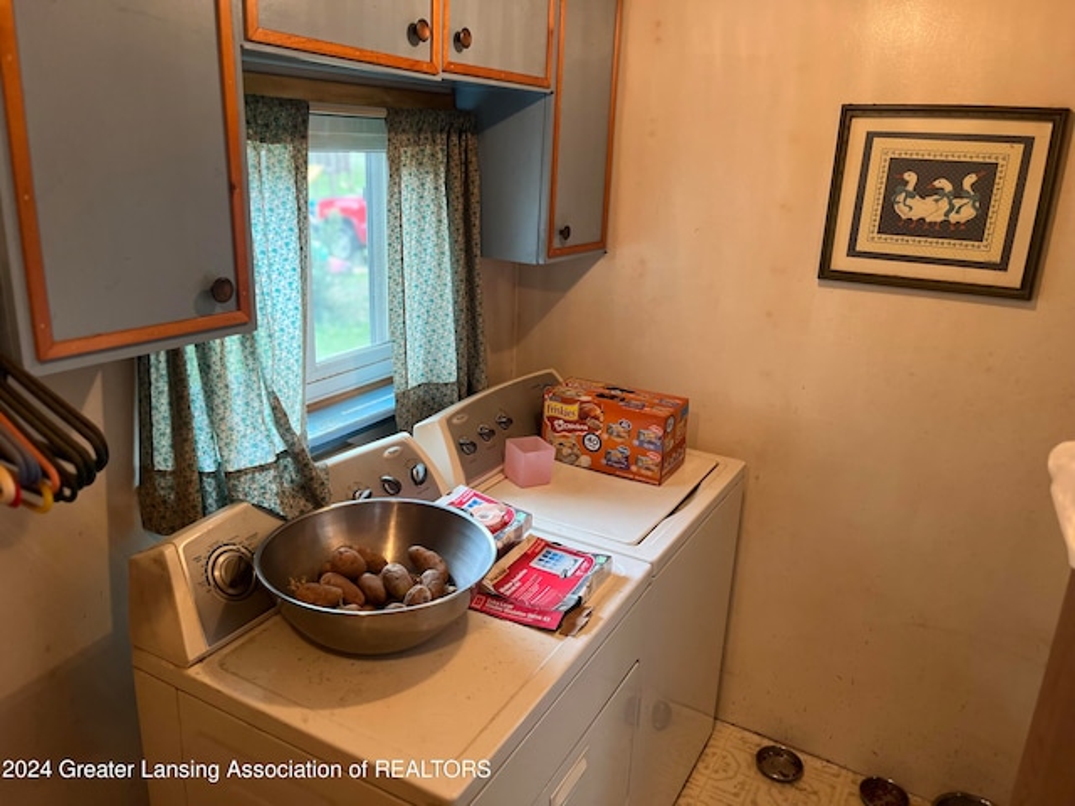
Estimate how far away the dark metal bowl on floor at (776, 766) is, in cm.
226.0
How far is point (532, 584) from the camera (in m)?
1.456
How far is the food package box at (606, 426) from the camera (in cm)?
198.8
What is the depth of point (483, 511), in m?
1.600
